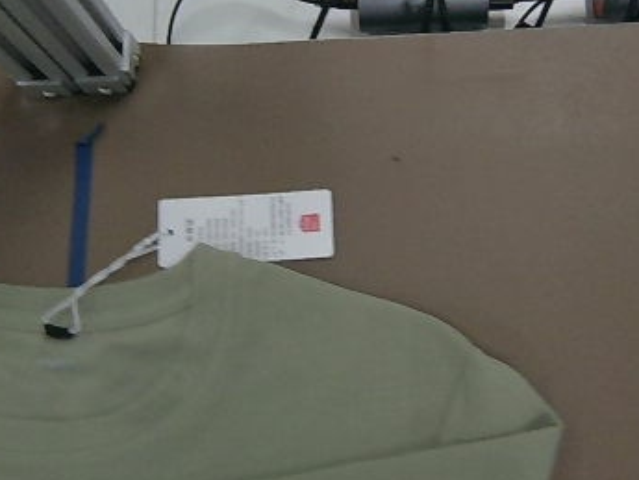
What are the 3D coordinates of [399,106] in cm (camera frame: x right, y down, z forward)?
(4.8, -8.0, 50.8)

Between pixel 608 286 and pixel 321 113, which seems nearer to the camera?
pixel 608 286

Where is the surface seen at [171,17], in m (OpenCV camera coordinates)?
(-0.111, -0.167, 0.645)

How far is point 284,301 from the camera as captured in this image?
49.0 centimetres

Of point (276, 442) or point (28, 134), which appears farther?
point (28, 134)

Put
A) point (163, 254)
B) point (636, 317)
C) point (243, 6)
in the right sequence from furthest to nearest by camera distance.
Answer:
point (243, 6)
point (163, 254)
point (636, 317)

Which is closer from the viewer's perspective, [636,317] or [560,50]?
[636,317]

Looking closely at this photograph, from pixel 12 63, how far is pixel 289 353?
0.220 metres

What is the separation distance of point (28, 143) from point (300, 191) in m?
0.165

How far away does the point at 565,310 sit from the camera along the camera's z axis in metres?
0.475

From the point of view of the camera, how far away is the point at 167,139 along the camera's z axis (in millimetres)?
516

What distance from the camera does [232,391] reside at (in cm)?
48.4

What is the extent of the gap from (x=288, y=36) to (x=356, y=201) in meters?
0.189

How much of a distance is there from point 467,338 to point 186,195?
0.183 meters

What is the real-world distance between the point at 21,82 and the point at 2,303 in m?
0.126

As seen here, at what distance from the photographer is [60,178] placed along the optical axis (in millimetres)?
517

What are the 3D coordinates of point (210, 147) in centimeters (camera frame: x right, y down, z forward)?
(-6.5, -5.5, 51.3)

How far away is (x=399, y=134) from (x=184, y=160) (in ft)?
0.420

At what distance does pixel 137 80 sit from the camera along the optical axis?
1.721ft

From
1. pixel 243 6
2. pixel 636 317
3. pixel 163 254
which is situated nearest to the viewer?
pixel 636 317

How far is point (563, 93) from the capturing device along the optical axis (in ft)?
1.640

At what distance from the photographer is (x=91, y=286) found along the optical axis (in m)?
0.502

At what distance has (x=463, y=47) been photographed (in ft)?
1.677
